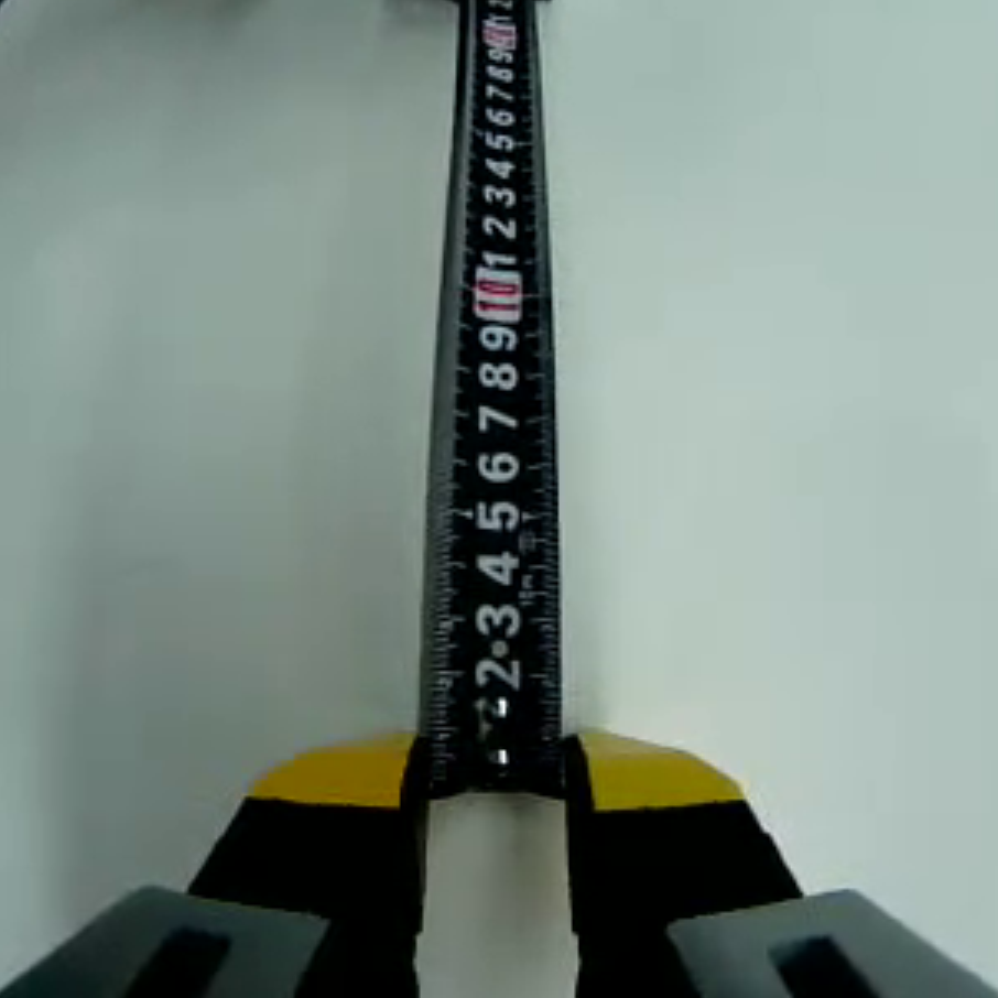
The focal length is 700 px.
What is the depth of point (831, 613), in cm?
13.5
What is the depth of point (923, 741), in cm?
12.1
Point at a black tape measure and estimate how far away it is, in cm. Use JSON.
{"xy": [494, 619], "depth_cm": 11.8}
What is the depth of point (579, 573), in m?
0.141
